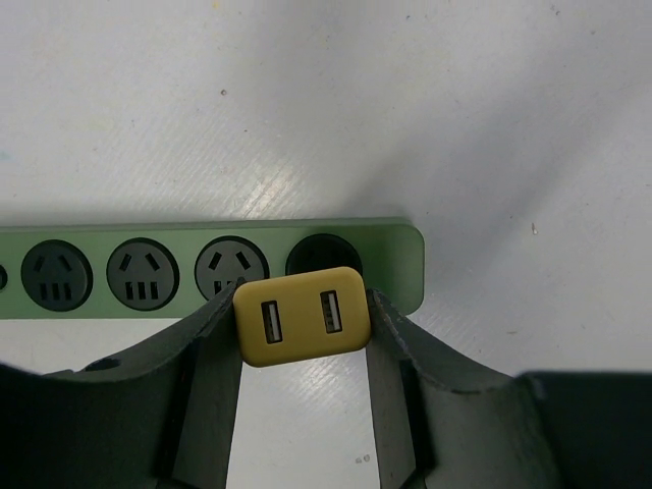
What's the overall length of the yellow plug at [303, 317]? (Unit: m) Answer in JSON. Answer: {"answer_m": 0.039}
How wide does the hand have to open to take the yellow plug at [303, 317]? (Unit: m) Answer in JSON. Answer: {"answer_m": 0.025}
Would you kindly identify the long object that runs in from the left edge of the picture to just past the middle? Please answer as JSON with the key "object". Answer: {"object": "power strip"}
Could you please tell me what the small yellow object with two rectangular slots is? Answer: It looks like a small plug-in adapter with two USB-style ports.
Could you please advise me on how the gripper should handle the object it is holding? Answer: Please hold it firmly by its sides and keep it straight while lining it up with a socket, so that nothing gets bent.
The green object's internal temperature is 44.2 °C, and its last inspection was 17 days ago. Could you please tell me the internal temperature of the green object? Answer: The internal temperature of the green object is 44.2 °C.
